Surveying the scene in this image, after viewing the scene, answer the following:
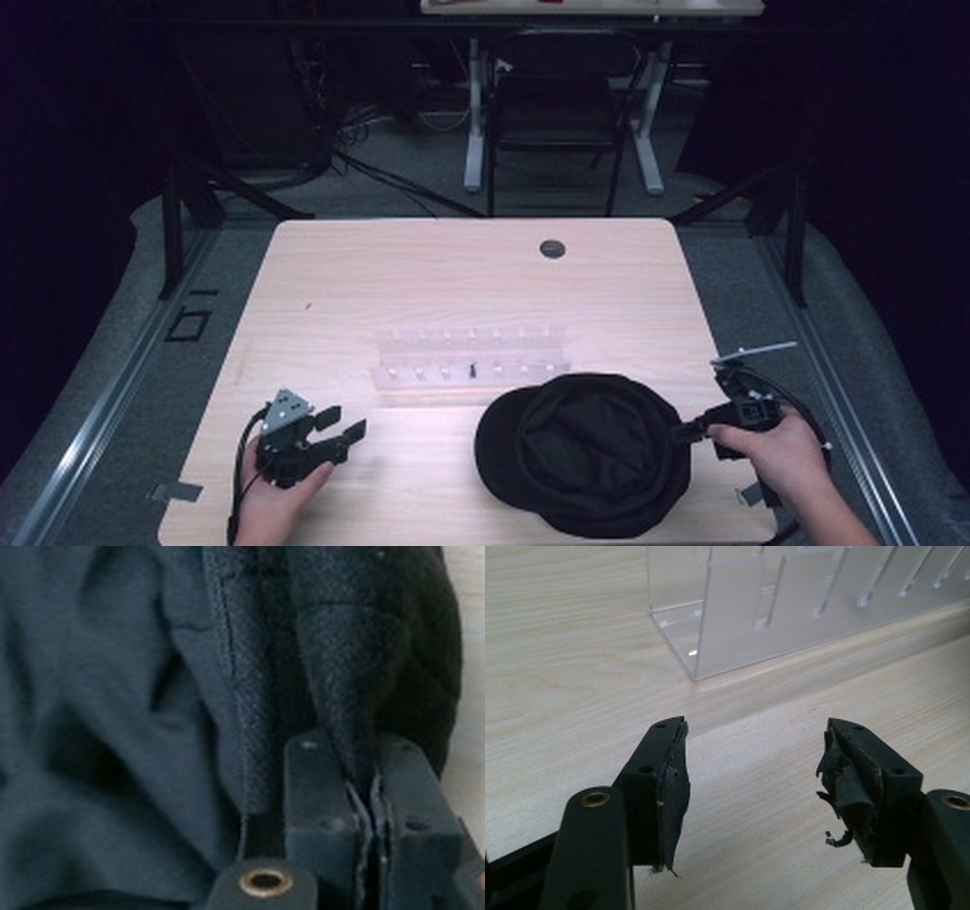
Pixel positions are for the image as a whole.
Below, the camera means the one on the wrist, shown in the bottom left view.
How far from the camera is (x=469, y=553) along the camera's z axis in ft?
0.549

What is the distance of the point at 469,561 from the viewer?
0.550ft

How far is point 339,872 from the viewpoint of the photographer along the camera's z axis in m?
0.080

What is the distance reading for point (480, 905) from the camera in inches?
2.60

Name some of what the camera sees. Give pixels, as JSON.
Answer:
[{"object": "black cap", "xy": [110, 653]}]

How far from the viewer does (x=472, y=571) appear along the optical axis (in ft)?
0.549
